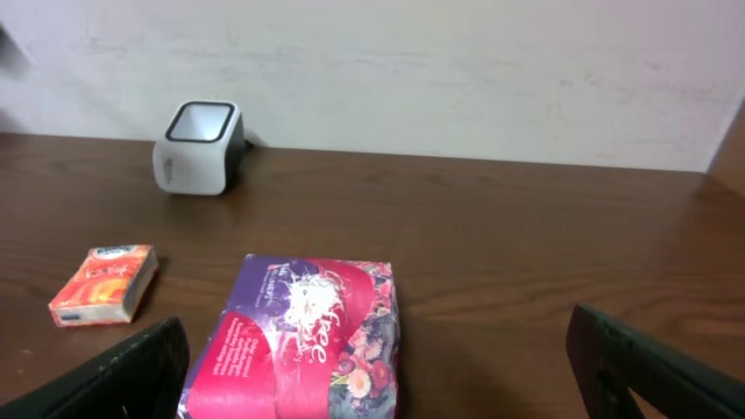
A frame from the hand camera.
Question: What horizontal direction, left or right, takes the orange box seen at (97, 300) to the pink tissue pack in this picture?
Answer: right

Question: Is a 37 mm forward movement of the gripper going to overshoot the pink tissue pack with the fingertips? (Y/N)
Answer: N

